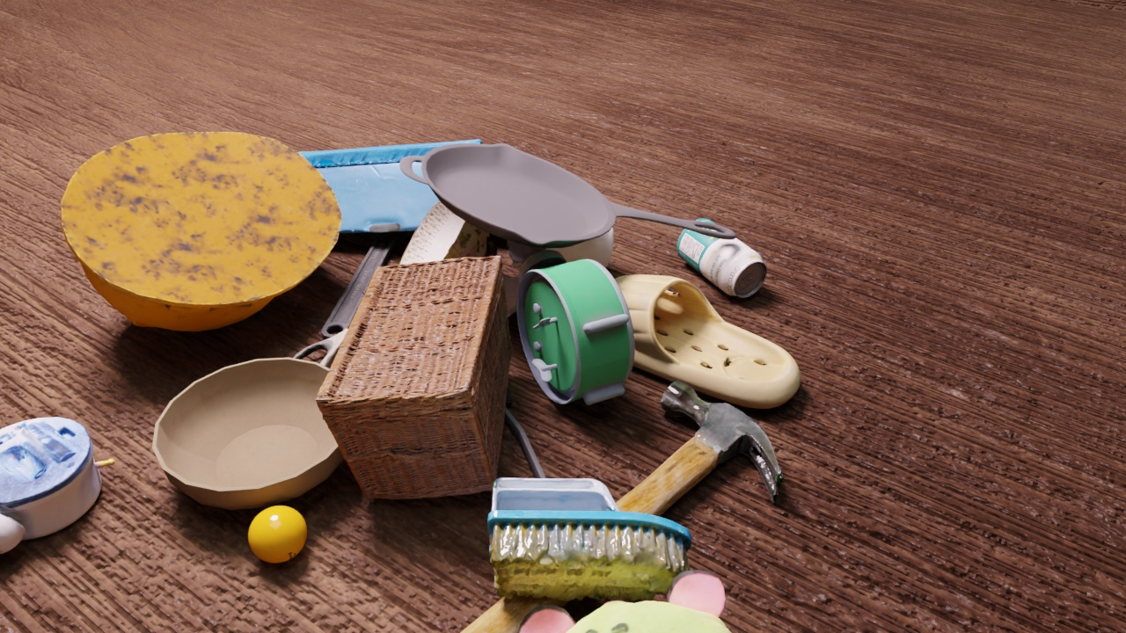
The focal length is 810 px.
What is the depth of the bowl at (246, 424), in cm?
64.8
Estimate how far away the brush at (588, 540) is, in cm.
54.4
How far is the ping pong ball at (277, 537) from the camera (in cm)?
58.0
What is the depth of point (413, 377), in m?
0.606
